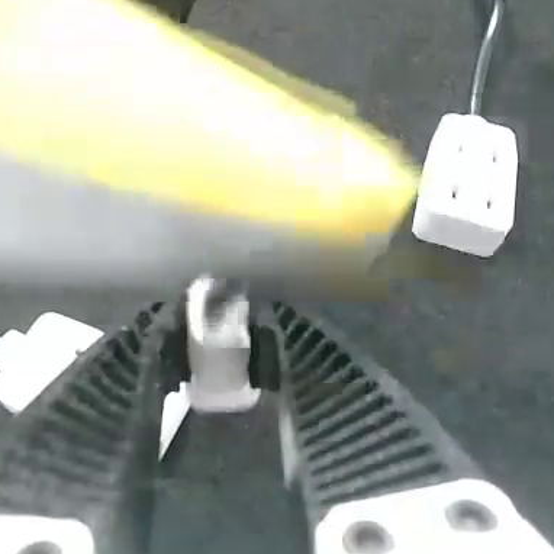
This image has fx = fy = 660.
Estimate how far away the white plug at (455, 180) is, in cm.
22.0
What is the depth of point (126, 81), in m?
0.07
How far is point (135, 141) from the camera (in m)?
0.07
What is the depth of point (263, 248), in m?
0.09
